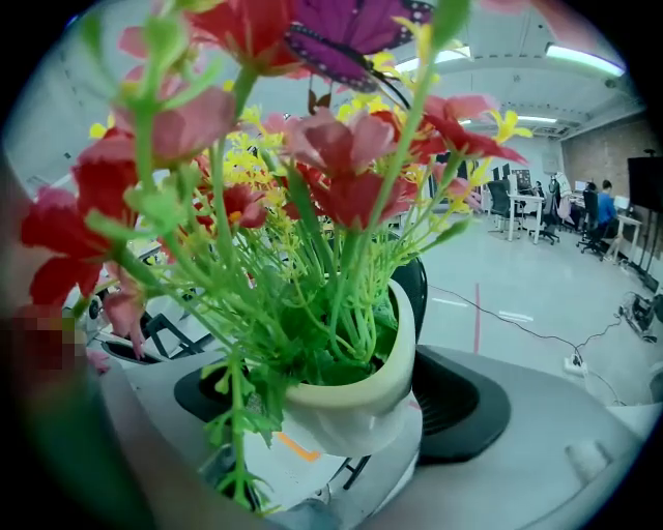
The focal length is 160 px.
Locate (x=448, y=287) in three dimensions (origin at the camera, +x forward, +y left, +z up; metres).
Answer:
(1.237, -1.060, -0.162)

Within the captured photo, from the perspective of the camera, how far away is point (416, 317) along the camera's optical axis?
0.869 feet

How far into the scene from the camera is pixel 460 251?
1.80m

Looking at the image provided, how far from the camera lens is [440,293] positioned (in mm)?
1206

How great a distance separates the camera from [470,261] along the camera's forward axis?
4.970 feet

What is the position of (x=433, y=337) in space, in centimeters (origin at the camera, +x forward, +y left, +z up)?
(85.0, -64.7, -43.7)

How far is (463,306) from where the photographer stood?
0.98 metres

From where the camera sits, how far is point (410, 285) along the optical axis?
279 millimetres

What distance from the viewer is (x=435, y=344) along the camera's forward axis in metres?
0.81

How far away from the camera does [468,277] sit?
1.26 metres

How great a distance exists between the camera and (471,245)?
186.1cm
